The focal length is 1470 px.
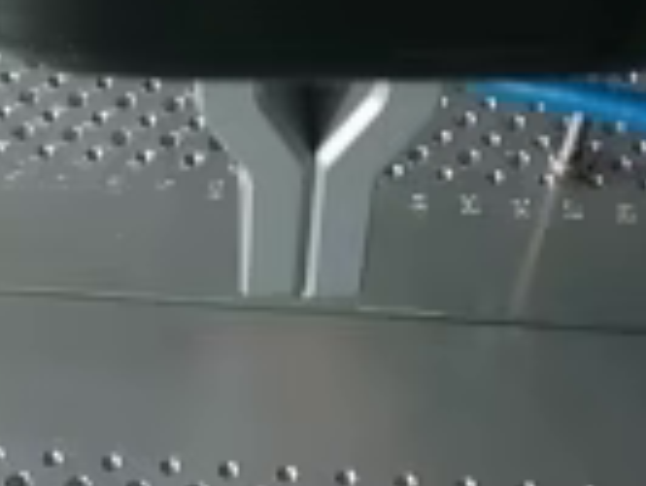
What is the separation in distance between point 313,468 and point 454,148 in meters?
0.161

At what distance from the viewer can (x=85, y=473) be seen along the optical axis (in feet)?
1.620

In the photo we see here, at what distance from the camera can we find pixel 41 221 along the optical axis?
560mm

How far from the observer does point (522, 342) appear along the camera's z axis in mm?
544

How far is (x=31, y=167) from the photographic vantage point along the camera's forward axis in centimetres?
57.6

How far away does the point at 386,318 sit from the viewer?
546 millimetres

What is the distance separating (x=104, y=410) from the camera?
510 millimetres

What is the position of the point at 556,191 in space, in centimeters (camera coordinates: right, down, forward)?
(9.1, -2.0, 59.2)

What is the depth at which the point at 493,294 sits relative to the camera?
557 millimetres

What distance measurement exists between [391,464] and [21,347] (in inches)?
5.38

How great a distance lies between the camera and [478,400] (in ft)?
1.731

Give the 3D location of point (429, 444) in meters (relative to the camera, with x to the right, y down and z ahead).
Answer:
(0.036, 0.069, 0.514)

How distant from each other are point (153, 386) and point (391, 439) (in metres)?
0.085

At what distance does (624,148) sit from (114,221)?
209mm

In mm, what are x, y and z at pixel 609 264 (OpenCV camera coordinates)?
(108, 8, 571)

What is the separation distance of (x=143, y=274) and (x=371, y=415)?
0.101 m

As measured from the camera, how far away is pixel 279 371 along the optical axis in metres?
0.526
